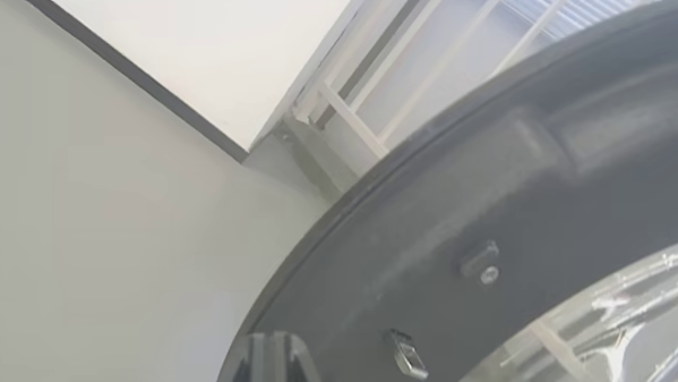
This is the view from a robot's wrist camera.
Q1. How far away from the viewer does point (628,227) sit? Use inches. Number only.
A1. 8.0

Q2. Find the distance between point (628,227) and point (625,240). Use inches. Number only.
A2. 0.2

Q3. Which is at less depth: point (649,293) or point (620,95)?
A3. point (620,95)

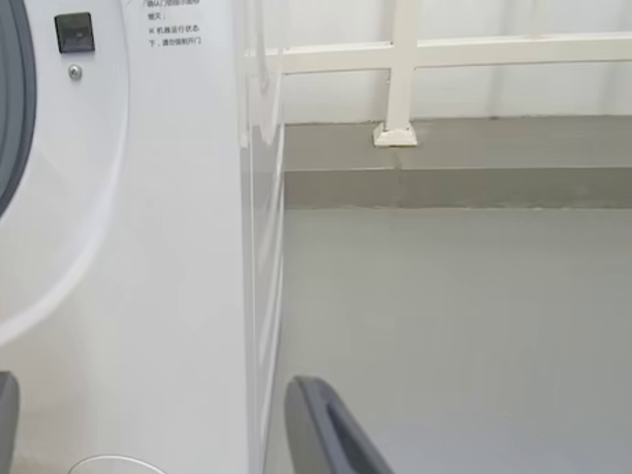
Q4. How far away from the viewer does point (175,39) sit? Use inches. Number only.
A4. 14.2

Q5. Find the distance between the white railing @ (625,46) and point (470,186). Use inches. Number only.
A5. 11.9

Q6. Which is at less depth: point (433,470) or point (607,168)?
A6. point (433,470)

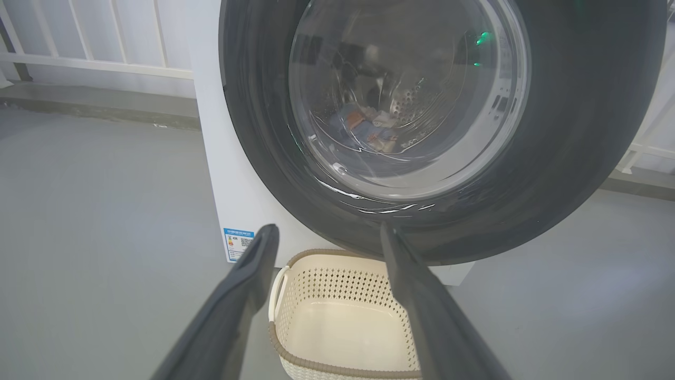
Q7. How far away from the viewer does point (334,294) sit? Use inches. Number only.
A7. 22.7

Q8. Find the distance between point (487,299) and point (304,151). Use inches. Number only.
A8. 22.5

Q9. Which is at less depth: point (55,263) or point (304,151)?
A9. point (304,151)

